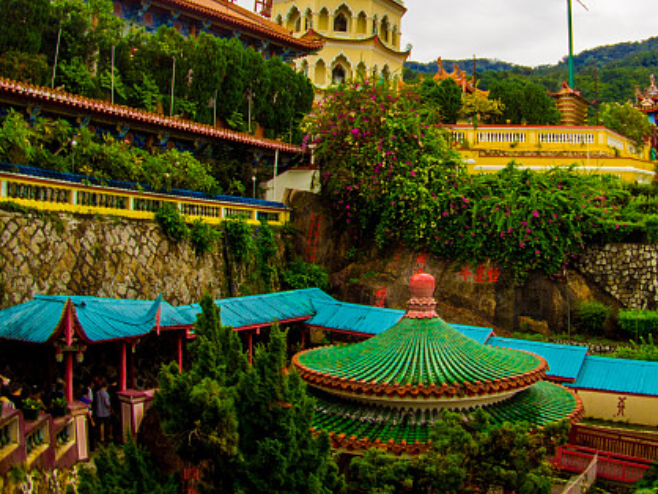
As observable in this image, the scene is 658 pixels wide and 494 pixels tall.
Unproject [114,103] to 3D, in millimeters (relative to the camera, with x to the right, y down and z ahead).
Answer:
(-6667, -4564, 26490)

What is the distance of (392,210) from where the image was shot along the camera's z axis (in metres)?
27.2

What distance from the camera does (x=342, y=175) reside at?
27547 millimetres

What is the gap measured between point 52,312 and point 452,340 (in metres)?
7.42

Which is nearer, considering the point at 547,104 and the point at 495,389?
the point at 495,389

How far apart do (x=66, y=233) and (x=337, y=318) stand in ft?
25.0

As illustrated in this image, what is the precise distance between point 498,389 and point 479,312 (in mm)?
15685

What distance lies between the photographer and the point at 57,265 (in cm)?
1819

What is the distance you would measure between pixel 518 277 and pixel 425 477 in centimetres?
1762

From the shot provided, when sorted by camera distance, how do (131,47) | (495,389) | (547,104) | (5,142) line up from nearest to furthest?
(495,389), (5,142), (131,47), (547,104)

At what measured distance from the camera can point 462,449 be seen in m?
9.40

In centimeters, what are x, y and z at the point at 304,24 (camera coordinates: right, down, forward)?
(-134, -1233, 4485)

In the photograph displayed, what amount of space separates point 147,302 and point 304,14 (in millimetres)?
31001

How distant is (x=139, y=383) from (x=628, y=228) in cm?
1576

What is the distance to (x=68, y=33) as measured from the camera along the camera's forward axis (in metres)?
26.0

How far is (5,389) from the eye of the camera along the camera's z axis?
51.3ft

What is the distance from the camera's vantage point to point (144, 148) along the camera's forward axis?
84.5ft

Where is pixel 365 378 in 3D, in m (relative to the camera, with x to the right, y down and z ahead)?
(0.52, 1.75, 11.15)

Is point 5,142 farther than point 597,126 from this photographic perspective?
No

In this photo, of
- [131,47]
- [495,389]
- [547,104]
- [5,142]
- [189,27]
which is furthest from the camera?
[547,104]

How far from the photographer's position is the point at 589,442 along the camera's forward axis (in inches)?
716

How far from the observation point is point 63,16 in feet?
84.0

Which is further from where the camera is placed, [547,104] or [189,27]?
[547,104]
